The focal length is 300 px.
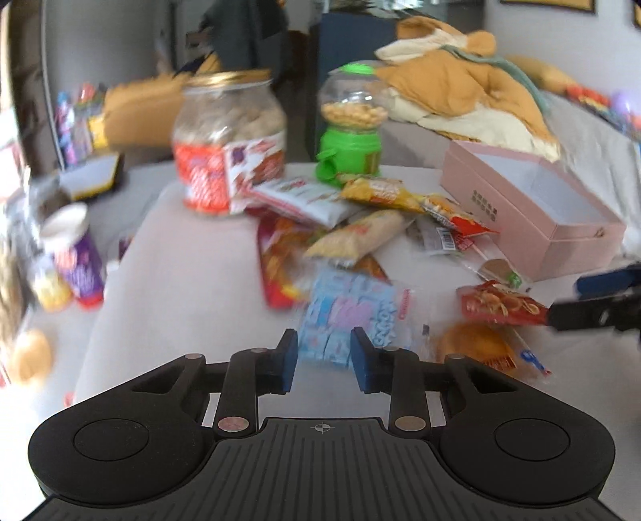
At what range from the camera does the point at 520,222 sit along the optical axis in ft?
0.766

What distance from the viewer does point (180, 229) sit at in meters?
0.264

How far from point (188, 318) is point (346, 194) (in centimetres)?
16.7

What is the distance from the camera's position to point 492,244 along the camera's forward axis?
27.4 cm

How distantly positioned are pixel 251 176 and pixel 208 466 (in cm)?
25.1

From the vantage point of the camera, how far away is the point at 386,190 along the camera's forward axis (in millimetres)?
272

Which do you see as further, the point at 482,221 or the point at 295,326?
the point at 482,221

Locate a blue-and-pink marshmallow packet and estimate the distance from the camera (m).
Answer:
[353, 316], 0.176 m

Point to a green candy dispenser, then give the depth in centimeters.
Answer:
[348,132], 31.5 centimeters

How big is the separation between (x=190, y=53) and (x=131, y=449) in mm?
5245

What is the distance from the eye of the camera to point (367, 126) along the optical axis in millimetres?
306

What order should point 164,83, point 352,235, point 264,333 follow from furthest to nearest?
point 164,83 → point 352,235 → point 264,333

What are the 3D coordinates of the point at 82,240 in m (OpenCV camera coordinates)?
(-0.291, -0.030, 0.278)

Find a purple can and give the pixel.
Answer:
[76, 261]

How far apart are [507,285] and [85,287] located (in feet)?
1.551

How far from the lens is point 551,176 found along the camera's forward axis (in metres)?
0.346

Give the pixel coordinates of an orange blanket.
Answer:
(460, 80)

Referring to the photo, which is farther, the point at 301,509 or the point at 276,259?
the point at 276,259

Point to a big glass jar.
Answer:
(228, 148)

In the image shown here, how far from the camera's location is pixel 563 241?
20.5cm

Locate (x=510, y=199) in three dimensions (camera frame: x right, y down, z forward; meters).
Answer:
(0.182, -0.063, 0.244)

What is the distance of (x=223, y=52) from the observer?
36.98 inches
